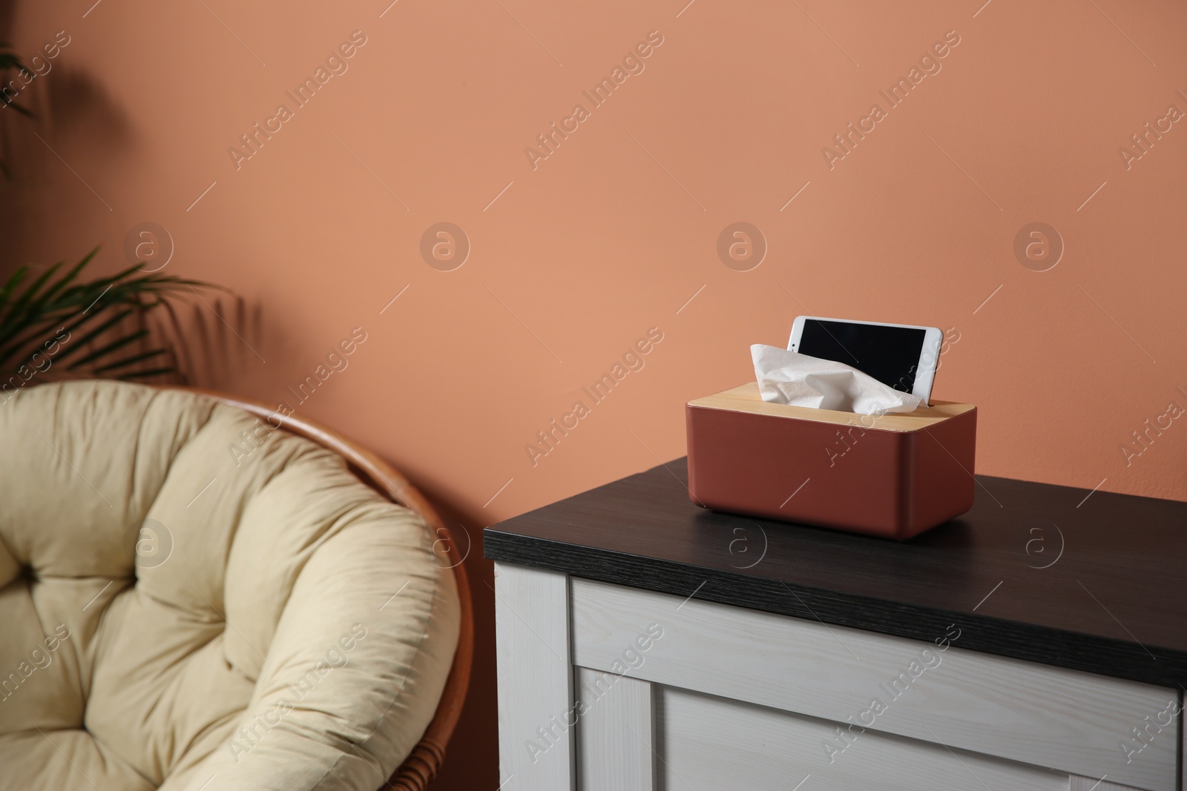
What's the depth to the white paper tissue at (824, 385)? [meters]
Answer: Estimated at 1.165 meters.
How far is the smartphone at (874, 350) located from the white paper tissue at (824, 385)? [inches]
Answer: Around 3.3 inches.
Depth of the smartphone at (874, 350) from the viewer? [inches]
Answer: About 48.1 inches from the camera.
